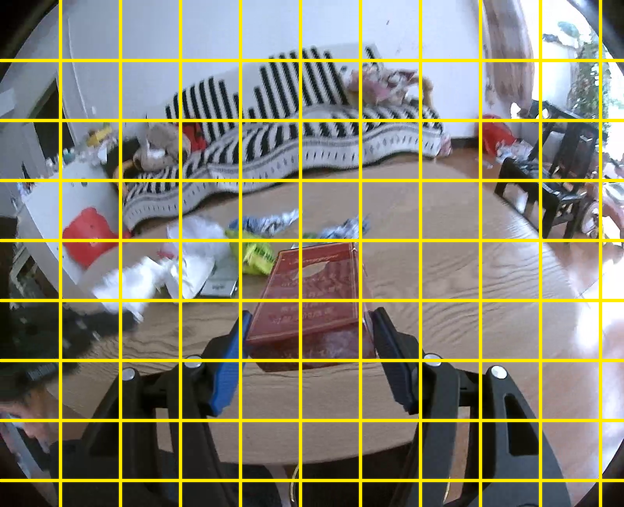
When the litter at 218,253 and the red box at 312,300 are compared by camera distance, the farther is the litter.
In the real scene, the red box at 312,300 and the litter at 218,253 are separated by 26.8 centimetres, point to point.
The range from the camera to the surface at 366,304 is 11.6 centimetres.
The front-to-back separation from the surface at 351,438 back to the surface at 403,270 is 13.2 centimetres.
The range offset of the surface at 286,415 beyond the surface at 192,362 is 11.7 centimetres.
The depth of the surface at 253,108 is 122.4 centimetres.
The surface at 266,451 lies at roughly 16.6 centimetres from the camera.
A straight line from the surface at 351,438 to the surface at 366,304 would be 14.6 centimetres long.
